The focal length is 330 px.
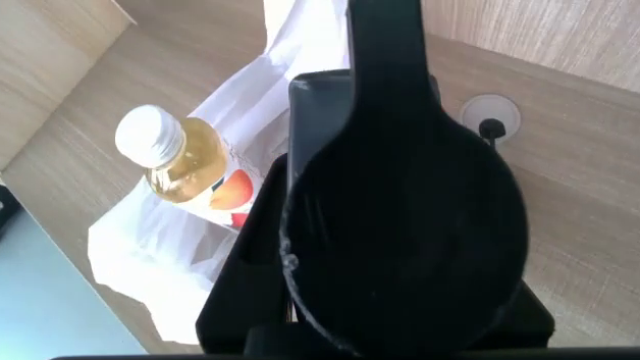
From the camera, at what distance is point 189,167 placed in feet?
0.813

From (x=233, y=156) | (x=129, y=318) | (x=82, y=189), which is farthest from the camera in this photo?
(x=82, y=189)

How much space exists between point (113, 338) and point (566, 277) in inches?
53.23

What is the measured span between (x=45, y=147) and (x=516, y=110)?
654mm

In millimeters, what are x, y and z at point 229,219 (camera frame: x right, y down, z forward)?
(-83, 37, 307)

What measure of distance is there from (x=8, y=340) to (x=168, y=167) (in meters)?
1.560

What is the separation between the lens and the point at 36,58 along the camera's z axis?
49.1 cm

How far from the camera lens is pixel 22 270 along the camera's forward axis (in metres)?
1.343

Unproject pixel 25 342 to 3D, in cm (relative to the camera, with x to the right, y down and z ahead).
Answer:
(-107.9, 59.6, 120.4)

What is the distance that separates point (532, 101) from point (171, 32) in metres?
0.528

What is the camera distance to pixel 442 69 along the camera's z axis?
0.384m

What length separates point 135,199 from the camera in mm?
331

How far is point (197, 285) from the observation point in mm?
279

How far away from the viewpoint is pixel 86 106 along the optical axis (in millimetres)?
523

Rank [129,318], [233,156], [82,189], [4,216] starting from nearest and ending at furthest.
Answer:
[233,156] < [129,318] < [82,189] < [4,216]

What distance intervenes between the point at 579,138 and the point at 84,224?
576mm

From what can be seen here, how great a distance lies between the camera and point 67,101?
542mm

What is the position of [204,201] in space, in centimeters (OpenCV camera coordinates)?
(-9.4, 1.7, 26.8)

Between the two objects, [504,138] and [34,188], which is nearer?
[504,138]

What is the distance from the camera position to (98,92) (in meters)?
0.532

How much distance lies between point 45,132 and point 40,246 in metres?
1.179

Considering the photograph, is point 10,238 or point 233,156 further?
point 10,238

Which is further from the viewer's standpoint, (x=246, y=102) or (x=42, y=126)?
(x=42, y=126)
